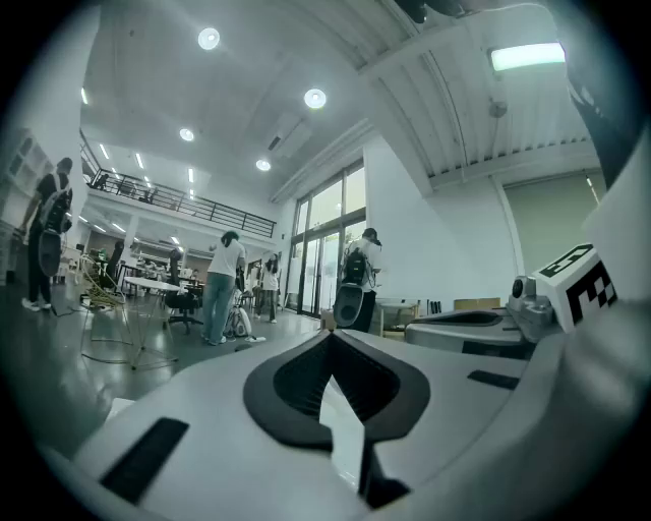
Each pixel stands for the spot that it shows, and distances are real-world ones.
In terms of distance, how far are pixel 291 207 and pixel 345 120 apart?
3.649m

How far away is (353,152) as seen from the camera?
12.308 feet

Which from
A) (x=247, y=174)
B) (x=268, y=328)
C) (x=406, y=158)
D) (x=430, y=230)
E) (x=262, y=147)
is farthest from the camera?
(x=247, y=174)

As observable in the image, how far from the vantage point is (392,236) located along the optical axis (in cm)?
258.4

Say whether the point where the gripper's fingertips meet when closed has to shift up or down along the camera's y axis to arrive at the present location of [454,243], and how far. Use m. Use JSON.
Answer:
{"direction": "up", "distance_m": 0.243}

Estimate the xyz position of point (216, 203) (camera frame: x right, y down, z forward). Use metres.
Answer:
(-4.084, -2.002, 4.783)

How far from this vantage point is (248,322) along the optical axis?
2013mm

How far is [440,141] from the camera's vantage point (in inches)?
55.71

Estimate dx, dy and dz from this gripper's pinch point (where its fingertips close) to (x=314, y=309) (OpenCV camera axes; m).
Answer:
(-0.335, 1.396, 3.957)

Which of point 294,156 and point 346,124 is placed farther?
point 294,156

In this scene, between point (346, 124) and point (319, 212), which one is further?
point (319, 212)

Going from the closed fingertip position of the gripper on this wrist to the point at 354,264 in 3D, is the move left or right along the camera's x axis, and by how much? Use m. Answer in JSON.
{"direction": "right", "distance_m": 0.299}

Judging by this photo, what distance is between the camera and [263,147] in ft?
13.950

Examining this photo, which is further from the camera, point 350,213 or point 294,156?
point 294,156

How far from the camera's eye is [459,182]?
1.753 m

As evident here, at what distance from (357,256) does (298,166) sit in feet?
15.716

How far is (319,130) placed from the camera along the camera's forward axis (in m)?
3.616

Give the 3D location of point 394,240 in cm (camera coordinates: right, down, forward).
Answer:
(117.7, -28.8, 254.6)

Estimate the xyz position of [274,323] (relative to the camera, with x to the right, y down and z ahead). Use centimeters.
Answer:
(-111.0, 139.6, 299.8)

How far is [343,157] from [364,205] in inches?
66.82

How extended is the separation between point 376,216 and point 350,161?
239.5 cm

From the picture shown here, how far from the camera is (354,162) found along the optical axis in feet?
13.481

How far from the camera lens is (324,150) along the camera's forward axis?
3893 millimetres

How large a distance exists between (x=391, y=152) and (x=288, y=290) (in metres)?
5.024

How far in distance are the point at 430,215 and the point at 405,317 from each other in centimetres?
162.3

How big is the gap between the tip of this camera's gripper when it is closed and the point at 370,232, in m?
1.875

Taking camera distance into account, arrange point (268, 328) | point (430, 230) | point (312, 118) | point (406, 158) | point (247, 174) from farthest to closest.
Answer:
point (247, 174) > point (312, 118) > point (268, 328) > point (430, 230) > point (406, 158)
